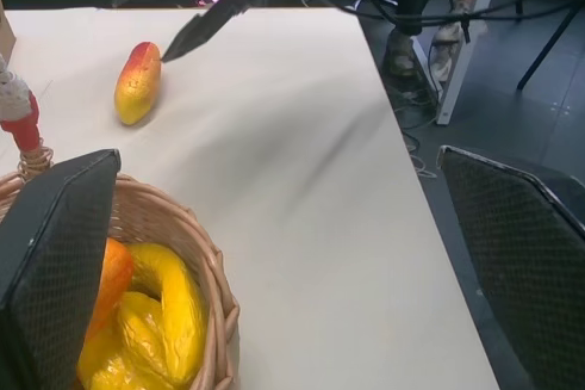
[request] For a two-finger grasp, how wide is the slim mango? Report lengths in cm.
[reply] It's about 5.0cm across.
